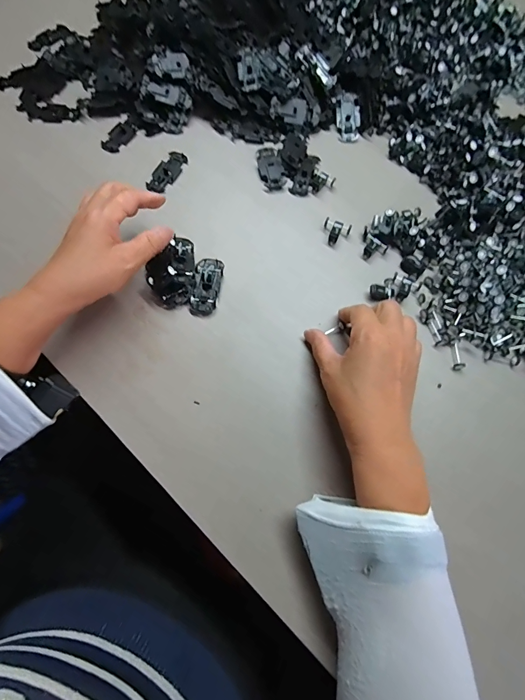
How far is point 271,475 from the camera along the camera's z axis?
1.049 ft

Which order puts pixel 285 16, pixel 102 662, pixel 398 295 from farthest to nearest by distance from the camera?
pixel 285 16 → pixel 398 295 → pixel 102 662

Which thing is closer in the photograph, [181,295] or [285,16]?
[181,295]

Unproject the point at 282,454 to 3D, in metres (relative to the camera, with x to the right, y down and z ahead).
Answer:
(0.018, 0.099, 0.325)

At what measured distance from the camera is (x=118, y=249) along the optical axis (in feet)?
1.00

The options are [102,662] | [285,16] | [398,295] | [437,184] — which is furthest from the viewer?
[285,16]

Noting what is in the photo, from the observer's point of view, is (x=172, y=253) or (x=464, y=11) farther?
(x=464, y=11)

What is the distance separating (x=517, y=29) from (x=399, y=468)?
0.69 meters

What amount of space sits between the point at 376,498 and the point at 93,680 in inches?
10.04

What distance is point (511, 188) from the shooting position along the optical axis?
16.07 inches

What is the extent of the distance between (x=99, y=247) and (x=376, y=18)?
517 millimetres

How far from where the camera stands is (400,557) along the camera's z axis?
0.734 ft

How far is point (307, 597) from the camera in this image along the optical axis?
274mm

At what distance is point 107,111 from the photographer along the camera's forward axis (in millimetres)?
462

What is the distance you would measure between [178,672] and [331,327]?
0.34 m

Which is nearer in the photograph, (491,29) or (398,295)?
(398,295)

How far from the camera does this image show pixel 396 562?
0.22 metres

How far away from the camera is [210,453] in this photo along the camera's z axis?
330mm

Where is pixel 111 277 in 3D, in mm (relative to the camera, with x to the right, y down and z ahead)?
(-132, -63, 300)

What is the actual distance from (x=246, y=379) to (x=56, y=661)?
10.49 inches

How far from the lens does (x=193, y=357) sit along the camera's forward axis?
1.135 ft

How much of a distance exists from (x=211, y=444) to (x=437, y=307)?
274 mm

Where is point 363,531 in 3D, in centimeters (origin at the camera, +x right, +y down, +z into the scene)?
(7.0, 12.5, 23.8)
